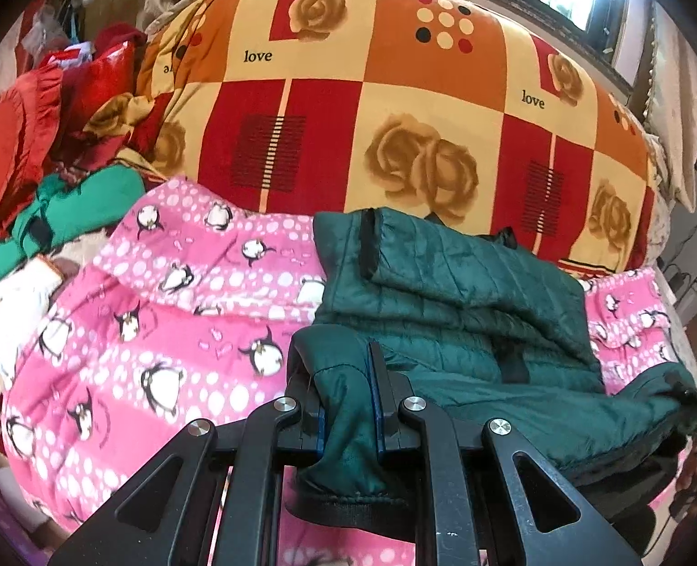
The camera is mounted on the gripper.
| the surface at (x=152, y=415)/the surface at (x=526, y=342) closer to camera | The surface at (x=152, y=415). |
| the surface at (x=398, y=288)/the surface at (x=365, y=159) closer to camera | The surface at (x=398, y=288). |
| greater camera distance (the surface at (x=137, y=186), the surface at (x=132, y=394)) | The surface at (x=137, y=186). |
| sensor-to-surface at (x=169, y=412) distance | 8 inches. |
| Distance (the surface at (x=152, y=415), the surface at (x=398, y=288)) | 11 inches. |
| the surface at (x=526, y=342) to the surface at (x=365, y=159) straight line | 14 inches. |
